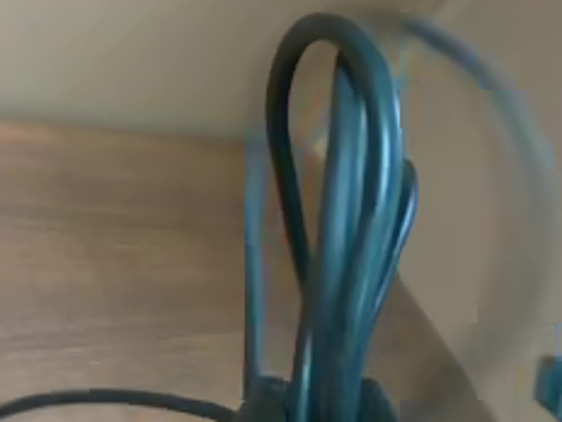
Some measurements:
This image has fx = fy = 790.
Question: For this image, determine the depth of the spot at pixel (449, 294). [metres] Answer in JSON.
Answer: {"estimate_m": 0.964}

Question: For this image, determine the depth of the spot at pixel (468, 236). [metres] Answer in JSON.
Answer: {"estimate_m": 0.946}

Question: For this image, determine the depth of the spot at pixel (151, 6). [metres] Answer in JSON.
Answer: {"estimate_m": 0.725}

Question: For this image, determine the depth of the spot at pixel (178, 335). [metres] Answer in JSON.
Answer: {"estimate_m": 0.691}

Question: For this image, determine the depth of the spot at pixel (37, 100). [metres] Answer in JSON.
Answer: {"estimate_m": 0.747}

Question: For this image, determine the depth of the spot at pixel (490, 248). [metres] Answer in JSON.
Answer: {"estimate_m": 0.928}

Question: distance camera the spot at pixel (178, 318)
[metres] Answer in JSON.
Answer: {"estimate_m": 0.704}

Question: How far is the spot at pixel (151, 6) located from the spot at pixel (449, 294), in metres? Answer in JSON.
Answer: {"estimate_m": 0.499}

